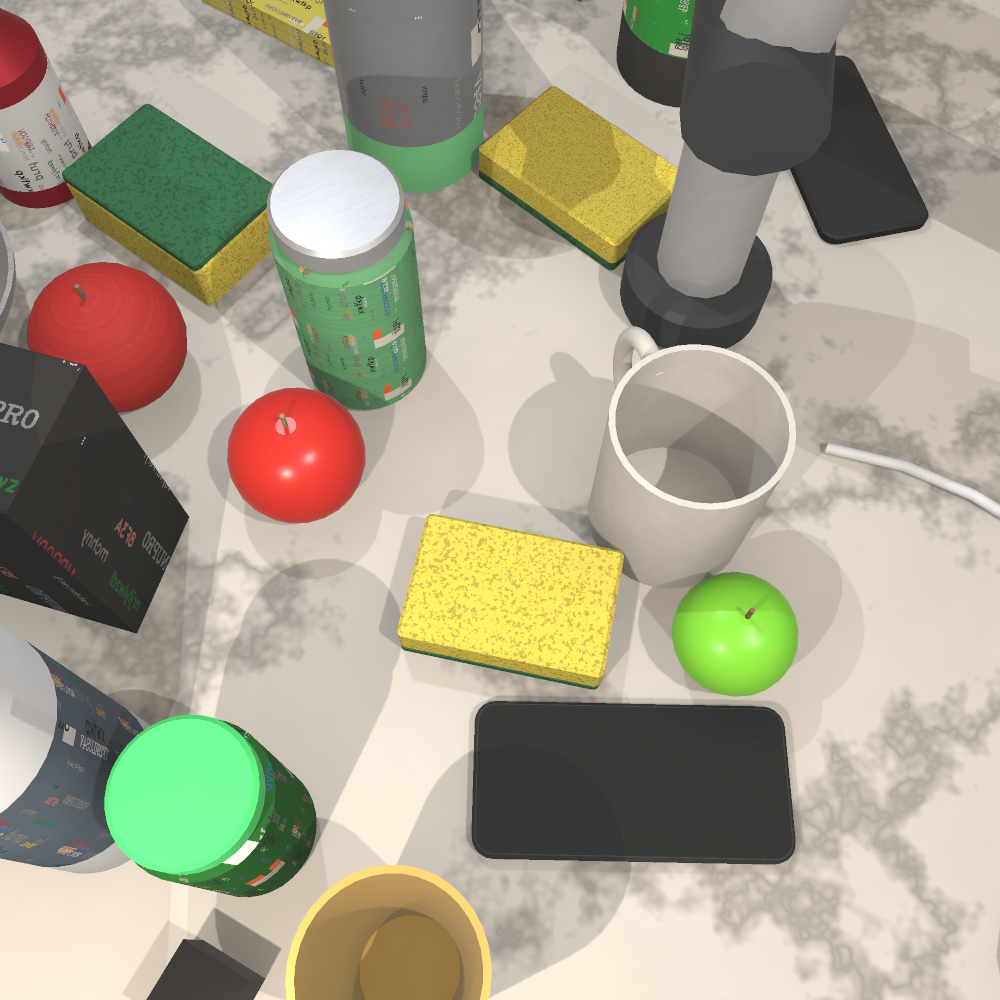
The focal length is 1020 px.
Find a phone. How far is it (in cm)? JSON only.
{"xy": [858, 171], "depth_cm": 64.4}
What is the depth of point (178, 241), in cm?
57.7
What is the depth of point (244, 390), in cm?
58.4
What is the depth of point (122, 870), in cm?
47.8
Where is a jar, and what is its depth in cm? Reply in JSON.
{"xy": [350, 275], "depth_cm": 46.7}
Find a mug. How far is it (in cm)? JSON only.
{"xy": [689, 453], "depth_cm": 56.6}
